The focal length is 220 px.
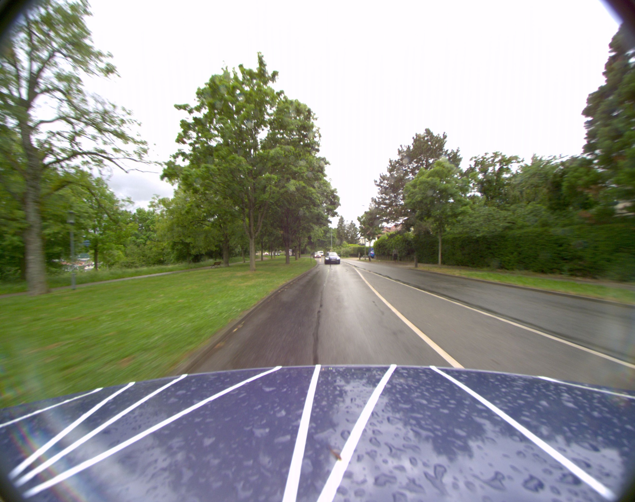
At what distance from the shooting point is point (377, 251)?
36.6 m

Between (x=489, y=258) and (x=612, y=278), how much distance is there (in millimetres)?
5650

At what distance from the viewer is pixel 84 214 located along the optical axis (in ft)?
55.2

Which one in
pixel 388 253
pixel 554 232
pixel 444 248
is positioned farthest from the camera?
pixel 388 253

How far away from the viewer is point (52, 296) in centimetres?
870

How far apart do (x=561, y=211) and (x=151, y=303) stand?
63.8 ft

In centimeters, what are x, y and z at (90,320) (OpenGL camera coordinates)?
(-538, -159, -526)

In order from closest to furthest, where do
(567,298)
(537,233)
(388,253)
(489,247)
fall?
(567,298)
(537,233)
(489,247)
(388,253)

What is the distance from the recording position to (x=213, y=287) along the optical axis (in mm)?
9895

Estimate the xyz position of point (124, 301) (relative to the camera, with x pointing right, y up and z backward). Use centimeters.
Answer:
(-642, -158, -738)

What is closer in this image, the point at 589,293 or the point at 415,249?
the point at 589,293

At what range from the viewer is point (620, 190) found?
830 centimetres

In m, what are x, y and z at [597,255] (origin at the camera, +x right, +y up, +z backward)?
(10.59, -0.06, -8.46)

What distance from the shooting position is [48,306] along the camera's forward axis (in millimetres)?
7006

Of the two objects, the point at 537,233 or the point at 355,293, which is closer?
the point at 355,293

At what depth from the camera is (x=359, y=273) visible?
15.5 m

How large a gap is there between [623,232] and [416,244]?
1523cm

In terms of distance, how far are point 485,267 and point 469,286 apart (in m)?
6.01

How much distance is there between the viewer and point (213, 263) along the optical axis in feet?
114

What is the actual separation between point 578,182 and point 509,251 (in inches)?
172

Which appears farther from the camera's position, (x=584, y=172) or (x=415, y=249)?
(x=415, y=249)

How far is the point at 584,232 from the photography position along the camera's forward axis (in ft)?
29.2

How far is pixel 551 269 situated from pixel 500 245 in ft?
9.11
